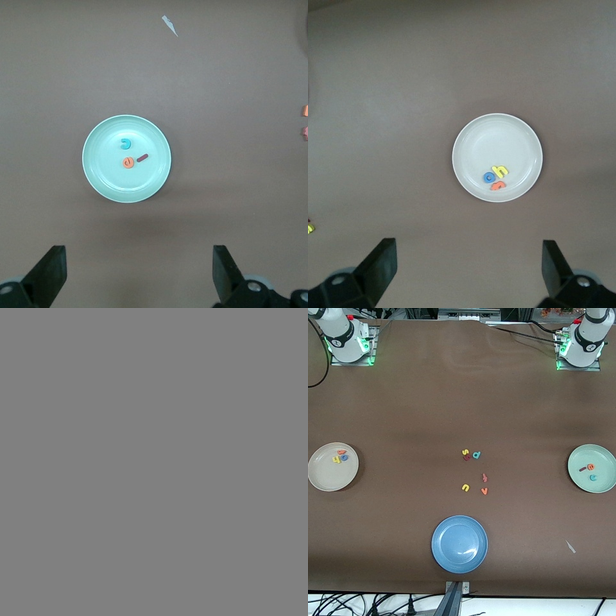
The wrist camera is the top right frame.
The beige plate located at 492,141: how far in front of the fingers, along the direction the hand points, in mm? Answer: 402
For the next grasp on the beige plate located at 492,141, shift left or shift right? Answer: right
